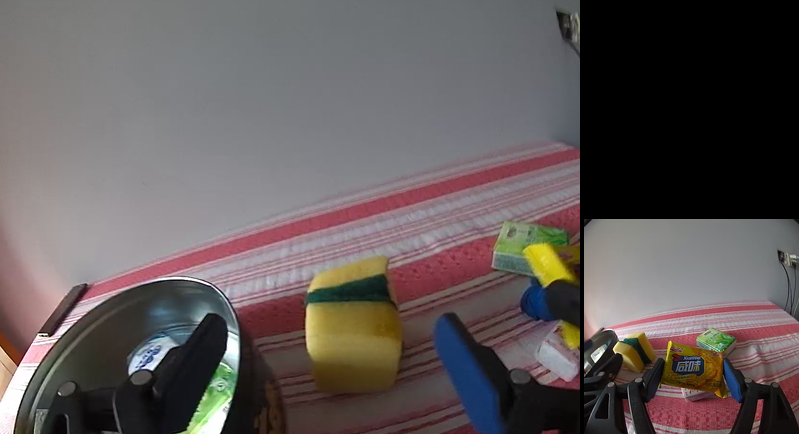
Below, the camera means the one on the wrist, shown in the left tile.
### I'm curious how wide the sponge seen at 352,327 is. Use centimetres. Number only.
5

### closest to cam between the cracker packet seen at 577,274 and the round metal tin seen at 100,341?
cracker packet

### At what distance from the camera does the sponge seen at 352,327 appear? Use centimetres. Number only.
13

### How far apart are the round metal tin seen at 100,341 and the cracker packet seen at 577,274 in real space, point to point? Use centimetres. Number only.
36

